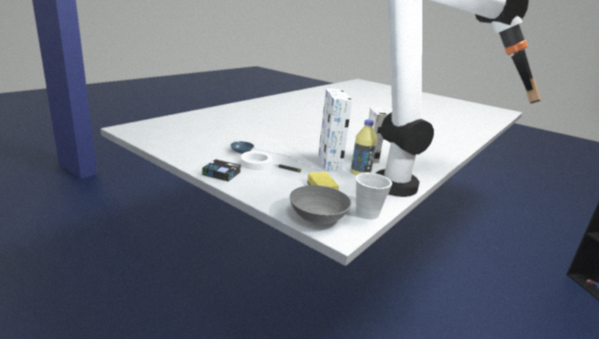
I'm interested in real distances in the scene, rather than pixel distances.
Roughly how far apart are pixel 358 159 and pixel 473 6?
0.54m

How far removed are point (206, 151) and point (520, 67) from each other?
1.06m

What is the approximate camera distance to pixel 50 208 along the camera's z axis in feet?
7.02

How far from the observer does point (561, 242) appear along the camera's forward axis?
7.719 ft

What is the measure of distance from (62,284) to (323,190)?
4.249 ft

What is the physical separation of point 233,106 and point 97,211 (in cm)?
102.9

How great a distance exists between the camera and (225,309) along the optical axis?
1591 mm

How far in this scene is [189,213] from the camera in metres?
2.24

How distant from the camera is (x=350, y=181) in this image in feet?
3.99

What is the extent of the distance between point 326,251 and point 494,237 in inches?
71.16

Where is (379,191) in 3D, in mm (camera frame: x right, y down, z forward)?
(197, 55, 967)

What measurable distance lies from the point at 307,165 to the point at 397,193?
0.32 meters

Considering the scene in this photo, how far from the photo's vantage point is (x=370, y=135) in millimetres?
1213

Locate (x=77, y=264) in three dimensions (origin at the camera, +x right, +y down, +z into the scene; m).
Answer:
(-1.018, 0.438, 1.740)

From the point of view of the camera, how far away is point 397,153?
1.13m

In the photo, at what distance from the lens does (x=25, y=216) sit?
6.720 ft

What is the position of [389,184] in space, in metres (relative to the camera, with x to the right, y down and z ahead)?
(0.230, 0.038, 1.006)

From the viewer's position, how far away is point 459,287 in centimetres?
187.6
